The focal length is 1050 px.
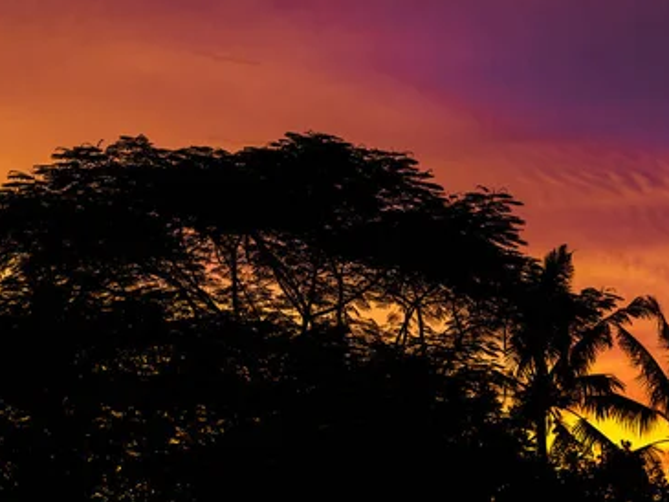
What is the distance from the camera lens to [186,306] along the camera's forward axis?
32695 mm

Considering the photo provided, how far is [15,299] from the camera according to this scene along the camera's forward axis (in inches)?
1135

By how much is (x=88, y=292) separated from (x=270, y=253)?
6124 mm

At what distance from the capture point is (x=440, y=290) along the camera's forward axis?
35.5m

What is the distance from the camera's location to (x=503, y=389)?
104 ft

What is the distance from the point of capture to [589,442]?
37466 millimetres

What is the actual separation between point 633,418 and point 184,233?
1785cm

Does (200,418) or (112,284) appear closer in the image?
(200,418)

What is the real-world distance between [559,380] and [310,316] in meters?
9.97

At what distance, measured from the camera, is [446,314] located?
36.5 meters

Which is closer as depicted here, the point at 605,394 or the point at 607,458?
the point at 607,458

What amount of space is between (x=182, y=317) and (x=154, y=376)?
4.18 metres

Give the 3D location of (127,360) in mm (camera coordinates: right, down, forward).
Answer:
(-5480, 2888, 28154)

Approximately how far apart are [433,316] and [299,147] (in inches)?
325

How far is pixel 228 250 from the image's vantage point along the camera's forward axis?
110ft

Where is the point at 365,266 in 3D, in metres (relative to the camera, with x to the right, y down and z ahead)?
(1.03, 0.51, 34.49)

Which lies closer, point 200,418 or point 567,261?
point 200,418

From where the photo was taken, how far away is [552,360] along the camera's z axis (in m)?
37.9

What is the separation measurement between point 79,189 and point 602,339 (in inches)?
742

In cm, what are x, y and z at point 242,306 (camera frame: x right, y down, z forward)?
(-289, 177, 3339)

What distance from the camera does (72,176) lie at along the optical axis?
31.9 meters
